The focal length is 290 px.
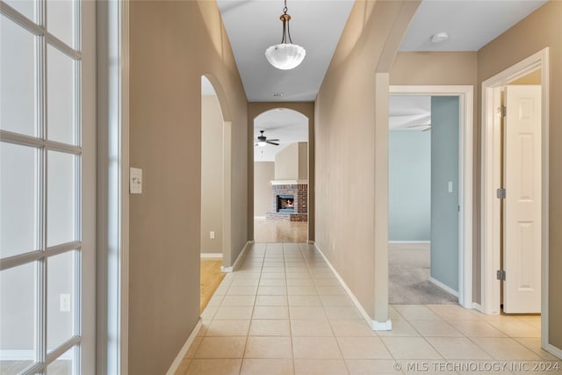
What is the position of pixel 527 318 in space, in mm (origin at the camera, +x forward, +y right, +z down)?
(2607, 2252, 1196)

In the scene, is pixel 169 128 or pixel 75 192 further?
pixel 169 128

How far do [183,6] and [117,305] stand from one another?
184 centimetres

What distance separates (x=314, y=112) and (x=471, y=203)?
3.71m

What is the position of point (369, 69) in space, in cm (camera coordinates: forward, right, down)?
(246, 76, -101)

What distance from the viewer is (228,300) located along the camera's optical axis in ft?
9.62

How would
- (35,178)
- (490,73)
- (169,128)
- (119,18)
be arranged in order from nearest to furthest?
(35,178) → (119,18) → (169,128) → (490,73)

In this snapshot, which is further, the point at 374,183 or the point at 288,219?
the point at 288,219

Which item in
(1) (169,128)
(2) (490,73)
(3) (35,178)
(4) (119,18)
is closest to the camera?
(3) (35,178)

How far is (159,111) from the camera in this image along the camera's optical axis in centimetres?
152

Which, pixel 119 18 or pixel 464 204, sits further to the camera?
pixel 464 204

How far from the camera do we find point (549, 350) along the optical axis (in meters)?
2.03

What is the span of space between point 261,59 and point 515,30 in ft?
9.01

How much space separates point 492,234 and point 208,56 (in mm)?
3117

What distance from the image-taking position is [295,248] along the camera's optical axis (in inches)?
218

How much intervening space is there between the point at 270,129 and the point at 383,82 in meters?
6.23

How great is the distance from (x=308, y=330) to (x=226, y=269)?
1.92 meters

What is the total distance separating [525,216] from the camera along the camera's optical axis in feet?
8.79

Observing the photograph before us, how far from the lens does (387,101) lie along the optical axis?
90.1 inches

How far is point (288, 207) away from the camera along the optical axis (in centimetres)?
1225

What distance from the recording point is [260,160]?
43.7ft

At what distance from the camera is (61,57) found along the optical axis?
0.96 m

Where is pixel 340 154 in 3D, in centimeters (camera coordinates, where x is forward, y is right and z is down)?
(356, 74, -42)
